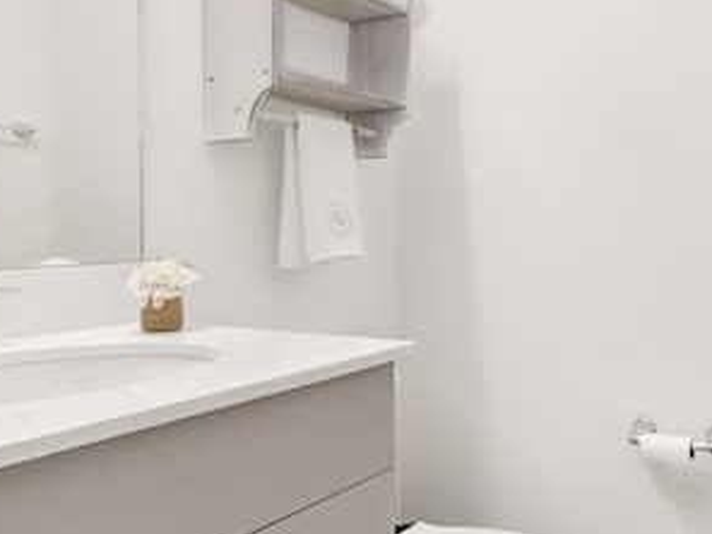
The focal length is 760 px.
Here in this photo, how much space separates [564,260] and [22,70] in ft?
3.71

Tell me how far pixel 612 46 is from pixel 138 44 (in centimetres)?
99

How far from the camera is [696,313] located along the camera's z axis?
1546 mm

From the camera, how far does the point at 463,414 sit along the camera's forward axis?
1.95 meters

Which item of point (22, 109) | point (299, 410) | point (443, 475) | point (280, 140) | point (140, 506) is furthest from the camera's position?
point (443, 475)

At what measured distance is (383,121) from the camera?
1.78m

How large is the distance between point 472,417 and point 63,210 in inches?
42.2

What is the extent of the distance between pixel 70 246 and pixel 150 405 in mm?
656

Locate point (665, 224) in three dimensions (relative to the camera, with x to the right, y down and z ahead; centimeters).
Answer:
(68, -9, 158)

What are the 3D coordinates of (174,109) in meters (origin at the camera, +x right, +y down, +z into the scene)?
(-0.32, -0.29, 1.49)

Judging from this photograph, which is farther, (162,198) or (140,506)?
(162,198)

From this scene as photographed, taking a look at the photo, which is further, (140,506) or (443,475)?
(443,475)

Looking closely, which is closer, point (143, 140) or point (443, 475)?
point (143, 140)

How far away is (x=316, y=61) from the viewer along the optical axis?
5.79ft

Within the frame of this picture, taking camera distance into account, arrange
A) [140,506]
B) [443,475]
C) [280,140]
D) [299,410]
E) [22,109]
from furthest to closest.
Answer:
[443,475] > [280,140] > [22,109] > [299,410] > [140,506]

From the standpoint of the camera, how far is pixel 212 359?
1.13m

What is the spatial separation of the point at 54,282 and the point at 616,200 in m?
1.12

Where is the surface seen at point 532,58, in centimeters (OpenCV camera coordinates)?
(43, -50, 179)

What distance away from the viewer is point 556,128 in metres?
1.75

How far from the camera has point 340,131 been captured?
5.43 ft

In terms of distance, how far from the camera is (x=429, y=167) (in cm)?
199

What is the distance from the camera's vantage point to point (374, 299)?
1.97 meters

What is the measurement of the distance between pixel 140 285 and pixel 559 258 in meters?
0.94
